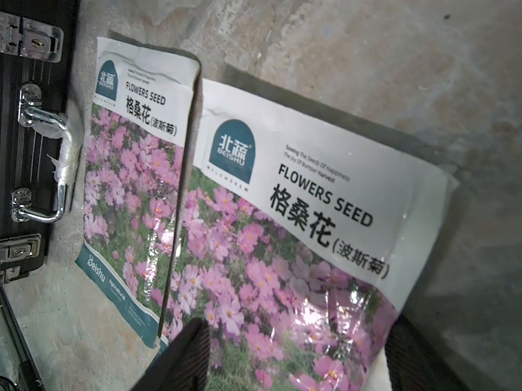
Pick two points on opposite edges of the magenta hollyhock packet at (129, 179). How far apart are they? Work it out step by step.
Actual span ≈ 16.6 cm
Edges: (112, 301), (149, 49)
Apparent span = √((149 - 112)² + (301 - 49)²) = 255 px
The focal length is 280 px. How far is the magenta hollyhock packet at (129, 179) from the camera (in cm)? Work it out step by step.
Depth = focal length · actual span / apparent span = 280 · 16.6 / 255 = 18.2 cm
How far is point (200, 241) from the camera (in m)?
0.14
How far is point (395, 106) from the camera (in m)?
0.09
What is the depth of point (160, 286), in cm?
17.0
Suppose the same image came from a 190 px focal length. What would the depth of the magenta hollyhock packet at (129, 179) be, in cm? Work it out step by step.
Depth = focal length · actual span / apparent span = 190 · 16.6 / 255 = 12.4 cm
